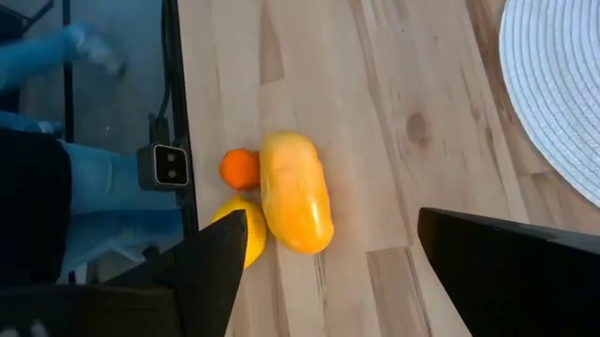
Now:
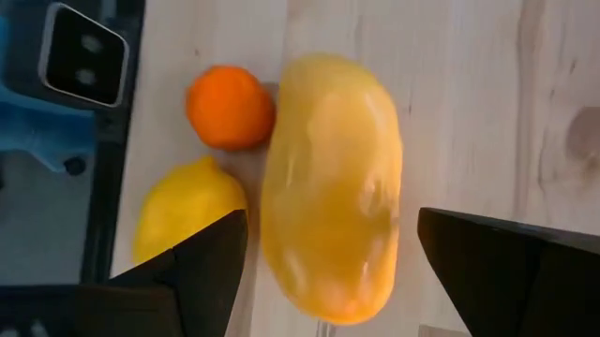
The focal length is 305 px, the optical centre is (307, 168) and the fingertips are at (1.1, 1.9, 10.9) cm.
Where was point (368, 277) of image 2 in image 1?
[319, 227]
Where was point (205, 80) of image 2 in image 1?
[226, 159]
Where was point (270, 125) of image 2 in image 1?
[259, 171]
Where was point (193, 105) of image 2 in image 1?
[223, 172]
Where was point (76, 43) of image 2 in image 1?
[165, 159]
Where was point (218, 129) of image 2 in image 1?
[238, 181]
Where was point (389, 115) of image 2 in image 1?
[311, 152]
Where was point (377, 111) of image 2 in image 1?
[304, 152]
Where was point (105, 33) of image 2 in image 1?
[175, 150]
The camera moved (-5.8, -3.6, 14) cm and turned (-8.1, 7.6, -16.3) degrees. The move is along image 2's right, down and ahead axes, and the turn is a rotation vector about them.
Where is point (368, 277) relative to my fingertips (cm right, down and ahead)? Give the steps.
Match in image 1: (319, 227)
Lens distortion: small
Corrected for the turn = (319, 227) rotated by (8.1, -7.6, 16.3) degrees = (268, 179)
Shift in x = 268 − 368 = -100 px
Pixels from centre = 268 − 307 = -39 px
Depth = (focal length × move right − pixels from centre × move ahead) / shift = (305 × (-5.8) − (-39) × 14) / (-100) = (-1769 − (-546)) / (-100) = -1223 / (-100) = 12.2 cm
Right of the camera = (x − centre x) × depth / focal length = (368 − 307) × 12.2 / 305 = 2.4 cm
Down from the camera = (y − centre y) × depth / focal length = (277 − 168) × 12.2 / 305 = 4.4 cm
Offset = (right, down, depth) − fingertips = (2.4, 4.4, 12.2) − (1.1, 1.9, 10.9) = (1.3, 2.5, 1.3) cm
Between the fingers? no
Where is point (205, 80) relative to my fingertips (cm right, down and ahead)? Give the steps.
Match in image 1: (226, 159)
Lens distortion: small, but the point shifts too little to triangulate reliably
Depth by eye ≈ 14.7 cm
Right of the camera = (x − centre x) × depth / focal length = (205 − 307) × 14.7 / 305 = -4.9 cm
Down from the camera = (y − centre y) × depth / focal length = (80 − 168) × 14.7 / 305 = -4.2 cm
Offset = (right, down, depth) − fingertips = (-4.9, -4.2, 14.7) − (1.1, 1.9, 10.9) = (-6.0, -6.1, 3.8) cm
Between the fingers? no
